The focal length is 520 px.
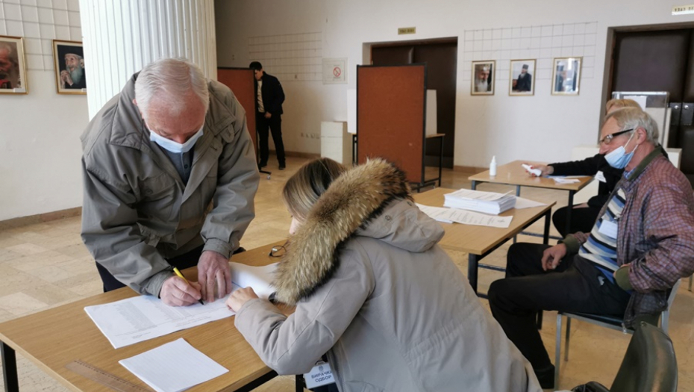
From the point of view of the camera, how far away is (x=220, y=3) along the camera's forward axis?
1070 centimetres

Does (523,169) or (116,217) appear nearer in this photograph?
(116,217)

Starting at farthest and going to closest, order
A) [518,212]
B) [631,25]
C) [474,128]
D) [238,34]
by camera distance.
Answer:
1. [238,34]
2. [474,128]
3. [631,25]
4. [518,212]

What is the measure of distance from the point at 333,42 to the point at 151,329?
8587 mm

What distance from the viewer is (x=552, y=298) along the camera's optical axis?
6.69 feet

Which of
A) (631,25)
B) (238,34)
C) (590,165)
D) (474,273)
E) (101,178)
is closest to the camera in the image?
(101,178)

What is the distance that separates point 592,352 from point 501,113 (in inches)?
227

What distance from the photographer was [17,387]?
1329mm

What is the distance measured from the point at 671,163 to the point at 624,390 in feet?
3.82

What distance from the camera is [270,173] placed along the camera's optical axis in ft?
26.8

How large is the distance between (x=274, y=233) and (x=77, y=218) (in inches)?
89.6

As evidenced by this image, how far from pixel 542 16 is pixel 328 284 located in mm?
7265

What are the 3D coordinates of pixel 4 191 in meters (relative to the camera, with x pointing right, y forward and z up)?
(-3.31, 5.00, 0.04)

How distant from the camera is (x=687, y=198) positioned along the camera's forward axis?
5.93 ft

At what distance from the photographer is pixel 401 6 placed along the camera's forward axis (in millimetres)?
8383

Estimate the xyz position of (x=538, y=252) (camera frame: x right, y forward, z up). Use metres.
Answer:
(0.94, 2.55, -0.28)

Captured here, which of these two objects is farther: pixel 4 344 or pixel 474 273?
pixel 474 273

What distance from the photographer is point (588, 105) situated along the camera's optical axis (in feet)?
23.4

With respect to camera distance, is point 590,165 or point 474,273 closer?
point 474,273

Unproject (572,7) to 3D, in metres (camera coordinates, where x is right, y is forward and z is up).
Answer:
(3.06, 7.02, 2.56)

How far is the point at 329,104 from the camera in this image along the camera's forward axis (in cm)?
969

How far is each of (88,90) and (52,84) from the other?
3332 millimetres

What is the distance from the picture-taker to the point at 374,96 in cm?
643
